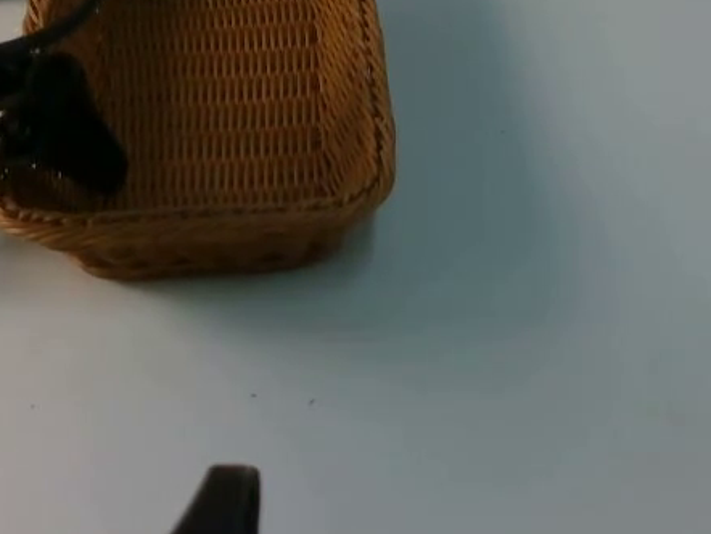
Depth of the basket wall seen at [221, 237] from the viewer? 45.3 centimetres
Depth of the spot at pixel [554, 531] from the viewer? 41.3 centimetres
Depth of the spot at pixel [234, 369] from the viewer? 46.8 centimetres
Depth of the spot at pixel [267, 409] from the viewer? 45.3 centimetres
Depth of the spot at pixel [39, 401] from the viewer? 45.8 centimetres
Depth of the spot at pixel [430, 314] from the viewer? 48.9 centimetres
